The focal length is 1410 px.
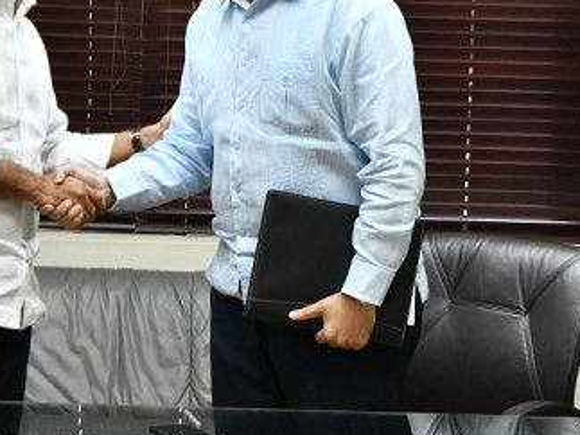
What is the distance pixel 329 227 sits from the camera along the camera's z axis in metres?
2.50

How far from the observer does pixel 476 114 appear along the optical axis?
14.8 feet

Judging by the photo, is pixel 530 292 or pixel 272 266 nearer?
pixel 272 266

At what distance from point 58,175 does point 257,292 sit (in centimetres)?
61

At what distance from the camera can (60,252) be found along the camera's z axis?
4.31 m

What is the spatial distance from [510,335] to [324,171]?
1491 millimetres

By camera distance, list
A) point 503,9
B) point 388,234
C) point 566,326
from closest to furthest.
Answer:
point 388,234 < point 566,326 < point 503,9

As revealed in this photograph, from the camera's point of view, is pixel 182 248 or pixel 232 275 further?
pixel 182 248

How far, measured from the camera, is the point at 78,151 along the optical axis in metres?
3.11

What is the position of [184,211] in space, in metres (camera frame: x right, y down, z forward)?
(-0.33, -0.02, 4.46)

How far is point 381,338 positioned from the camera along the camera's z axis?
254cm

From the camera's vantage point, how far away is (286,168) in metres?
2.57

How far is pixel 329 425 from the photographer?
2.21m

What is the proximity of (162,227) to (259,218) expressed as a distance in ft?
6.13

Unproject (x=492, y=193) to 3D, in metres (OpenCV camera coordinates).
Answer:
(0.64, -0.08, 4.54)

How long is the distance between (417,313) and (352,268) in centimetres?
22

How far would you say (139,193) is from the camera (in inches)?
115

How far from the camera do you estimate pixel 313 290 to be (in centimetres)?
250

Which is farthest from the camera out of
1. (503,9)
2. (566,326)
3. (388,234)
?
(503,9)

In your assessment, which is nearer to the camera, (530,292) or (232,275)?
(232,275)

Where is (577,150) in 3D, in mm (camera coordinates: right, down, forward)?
(909, -216, 4556)

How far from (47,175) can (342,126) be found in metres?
0.70

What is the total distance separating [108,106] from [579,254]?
1.51 metres
